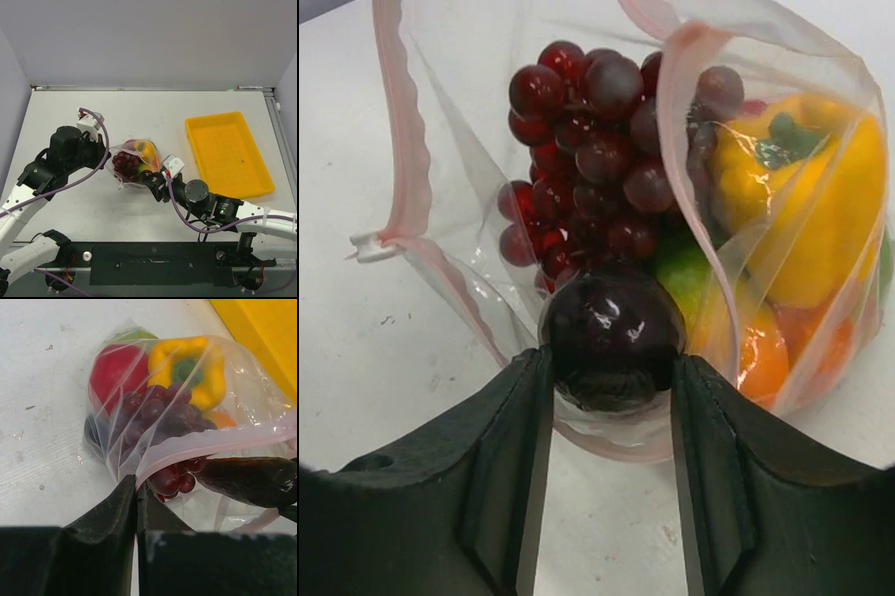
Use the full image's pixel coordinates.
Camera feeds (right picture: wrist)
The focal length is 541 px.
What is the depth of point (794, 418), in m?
0.337
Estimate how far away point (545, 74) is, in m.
0.183
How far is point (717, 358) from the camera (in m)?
0.184
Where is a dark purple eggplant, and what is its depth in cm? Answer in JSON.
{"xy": [612, 329], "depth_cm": 13.4}
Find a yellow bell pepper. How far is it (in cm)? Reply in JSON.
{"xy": [813, 186], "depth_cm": 19.8}
